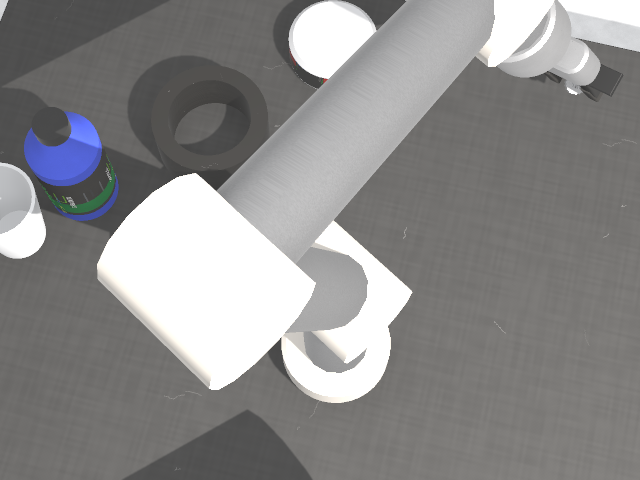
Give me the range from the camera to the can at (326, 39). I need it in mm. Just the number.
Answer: 1058
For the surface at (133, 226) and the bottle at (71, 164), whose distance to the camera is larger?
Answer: bottle at (71, 164)
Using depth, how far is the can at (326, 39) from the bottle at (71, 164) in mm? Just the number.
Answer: 279
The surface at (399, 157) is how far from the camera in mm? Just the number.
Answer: 1057
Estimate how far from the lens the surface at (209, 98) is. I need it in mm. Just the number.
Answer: 1065
